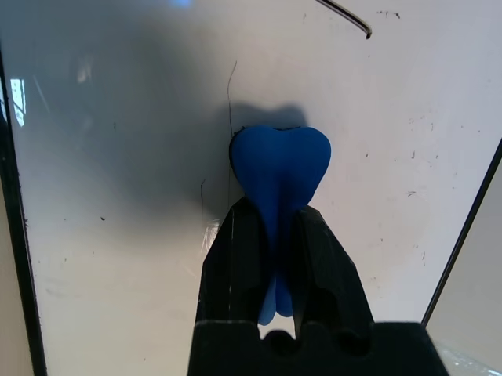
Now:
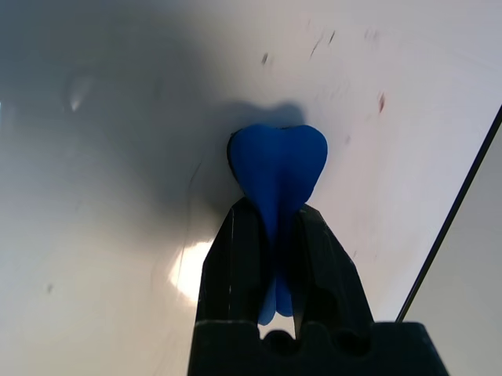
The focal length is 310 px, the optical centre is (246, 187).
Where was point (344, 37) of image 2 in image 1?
out of view
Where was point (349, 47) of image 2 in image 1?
out of view
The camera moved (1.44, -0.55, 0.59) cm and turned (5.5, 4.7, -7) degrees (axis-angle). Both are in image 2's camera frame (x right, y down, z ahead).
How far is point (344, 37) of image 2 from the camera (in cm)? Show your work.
Match in image 1: out of view, so can't triangulate
Depth by eye ≈ 11.3 cm
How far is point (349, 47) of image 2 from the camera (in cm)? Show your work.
Match in image 1: out of view, so can't triangulate
Depth by eye ≈ 11.4 cm
